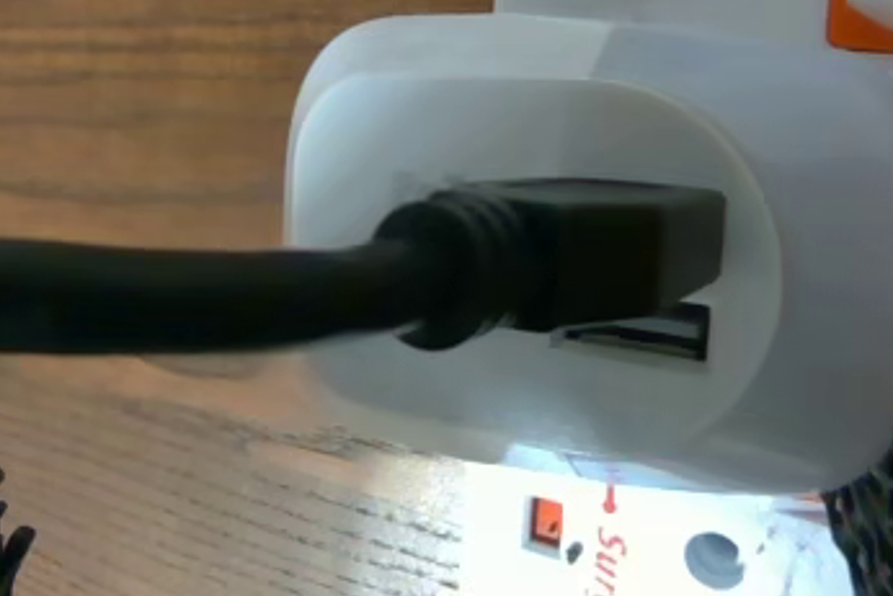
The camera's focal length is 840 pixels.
Q: Ignoring left-right and up-down, how far ahead of the fingers along the gripper's pointing direction is the white adapter seen at <491, 96>? Measure in cm.
A: 0.8
Q: What left/right and up/down correction puts the white adapter seen at <491, 96> dead ahead of the jaws? Measure in cm.
A: right: 1.1, then up: 4.7
